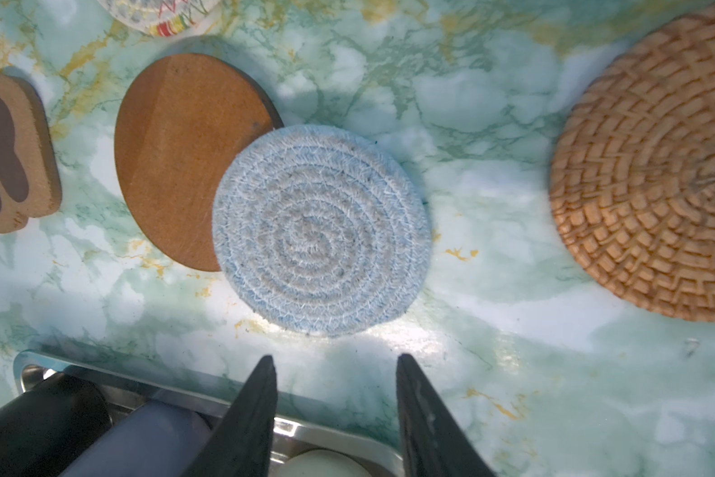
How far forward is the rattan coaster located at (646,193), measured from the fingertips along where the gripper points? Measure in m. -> around 0.041 m
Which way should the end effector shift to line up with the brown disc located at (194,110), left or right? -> left
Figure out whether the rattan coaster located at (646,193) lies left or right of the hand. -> right
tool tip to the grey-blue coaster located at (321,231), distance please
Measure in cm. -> around 6.3 cm
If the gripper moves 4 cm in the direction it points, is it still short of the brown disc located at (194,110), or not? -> yep
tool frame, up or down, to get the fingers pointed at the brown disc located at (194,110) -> up
